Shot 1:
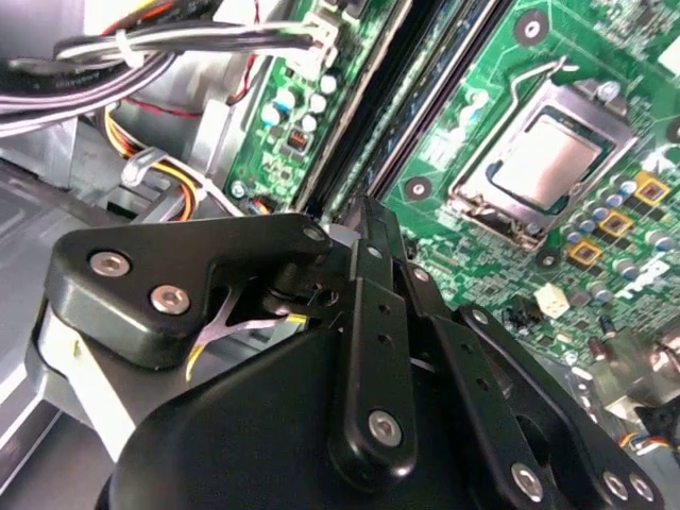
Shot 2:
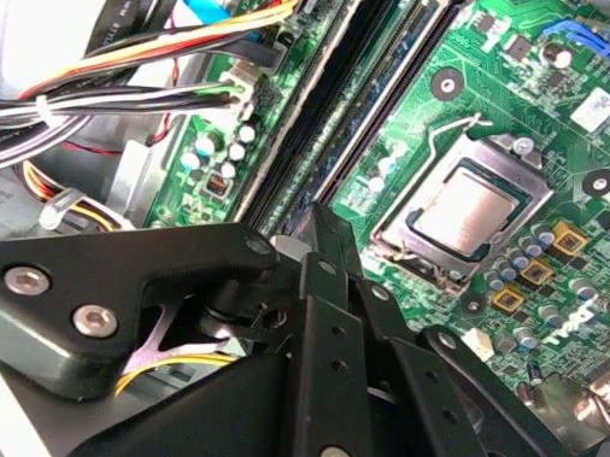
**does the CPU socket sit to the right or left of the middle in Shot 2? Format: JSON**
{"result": "right"}

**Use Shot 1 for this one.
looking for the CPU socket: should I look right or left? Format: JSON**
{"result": "right"}

